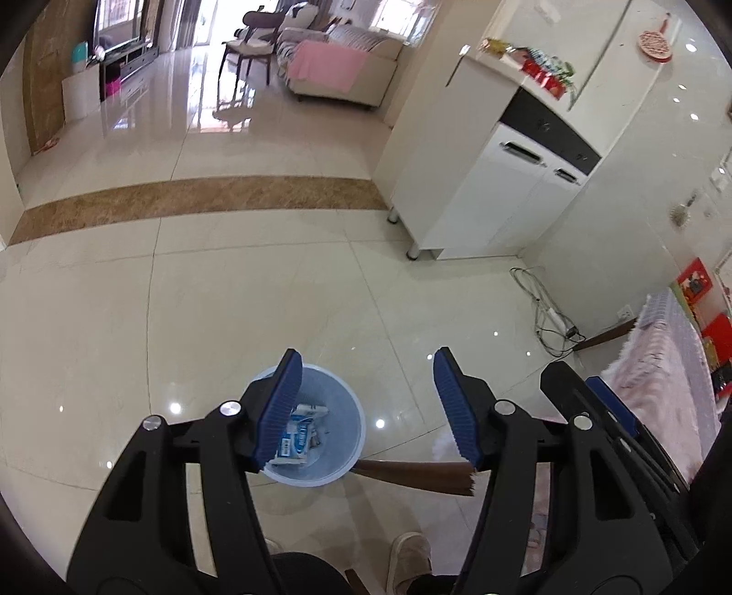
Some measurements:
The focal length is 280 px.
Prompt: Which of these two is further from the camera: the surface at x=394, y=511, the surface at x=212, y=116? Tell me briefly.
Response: The surface at x=212, y=116 lies farther out.

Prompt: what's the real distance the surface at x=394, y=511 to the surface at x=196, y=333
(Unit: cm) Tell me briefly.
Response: Best guess: 76.5 centimetres.

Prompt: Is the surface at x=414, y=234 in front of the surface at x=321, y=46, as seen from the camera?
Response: Yes.

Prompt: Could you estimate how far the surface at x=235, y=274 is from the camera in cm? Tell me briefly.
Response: The camera is 88.1 centimetres from the surface at x=235, y=274.

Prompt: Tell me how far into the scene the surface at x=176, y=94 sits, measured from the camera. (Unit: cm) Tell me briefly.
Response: The depth is 163.4 centimetres.

